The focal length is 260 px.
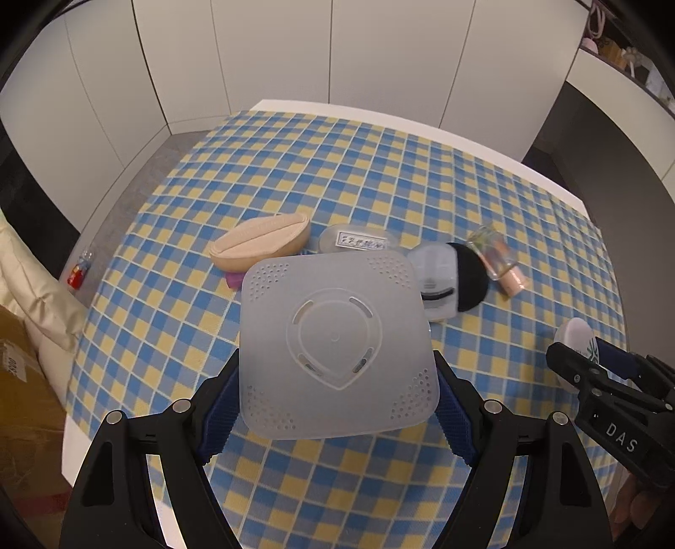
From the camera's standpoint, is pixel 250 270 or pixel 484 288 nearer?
pixel 250 270

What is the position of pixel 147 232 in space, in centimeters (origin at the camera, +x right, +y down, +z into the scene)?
(-17.8, -5.0, 19.5)

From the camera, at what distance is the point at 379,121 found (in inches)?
11.13

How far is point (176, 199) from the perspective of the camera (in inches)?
8.41

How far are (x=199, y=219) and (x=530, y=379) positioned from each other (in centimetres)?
30.6

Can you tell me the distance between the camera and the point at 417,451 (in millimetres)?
131

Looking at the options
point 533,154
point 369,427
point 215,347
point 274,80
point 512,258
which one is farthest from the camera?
point 533,154

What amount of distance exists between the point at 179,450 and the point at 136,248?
8.37 inches

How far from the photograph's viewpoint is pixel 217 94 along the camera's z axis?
33.54 inches

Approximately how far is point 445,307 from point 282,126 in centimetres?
27.3

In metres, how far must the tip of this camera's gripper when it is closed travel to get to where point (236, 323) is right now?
0.075

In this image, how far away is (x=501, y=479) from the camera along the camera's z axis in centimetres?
4.1

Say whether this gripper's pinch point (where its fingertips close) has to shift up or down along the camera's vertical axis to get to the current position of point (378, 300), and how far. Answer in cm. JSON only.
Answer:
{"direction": "up", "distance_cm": 2.9}

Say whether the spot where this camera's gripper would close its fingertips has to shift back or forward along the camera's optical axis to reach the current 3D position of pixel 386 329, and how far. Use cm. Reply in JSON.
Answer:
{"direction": "back", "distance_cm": 2.8}

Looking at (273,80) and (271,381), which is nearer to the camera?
(271,381)

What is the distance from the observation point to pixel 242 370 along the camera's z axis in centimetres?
9.5

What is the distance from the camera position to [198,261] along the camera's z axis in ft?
0.601

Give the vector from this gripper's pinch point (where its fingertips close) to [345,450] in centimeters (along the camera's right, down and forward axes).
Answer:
(0.6, 6.3, 0.2)

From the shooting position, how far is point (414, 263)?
0.170 metres

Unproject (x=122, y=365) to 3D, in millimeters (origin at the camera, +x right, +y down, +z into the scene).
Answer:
(-164, 61, 142)

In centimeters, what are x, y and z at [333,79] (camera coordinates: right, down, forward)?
(-0.7, -80.5, 77.3)

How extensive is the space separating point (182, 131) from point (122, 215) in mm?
589

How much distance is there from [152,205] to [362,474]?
29.7 cm

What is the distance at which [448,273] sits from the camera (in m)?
0.157

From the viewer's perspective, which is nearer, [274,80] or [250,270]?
[250,270]

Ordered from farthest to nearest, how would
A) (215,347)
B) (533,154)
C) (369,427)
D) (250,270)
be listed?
(533,154)
(215,347)
(250,270)
(369,427)

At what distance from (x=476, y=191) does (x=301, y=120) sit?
0.225 meters
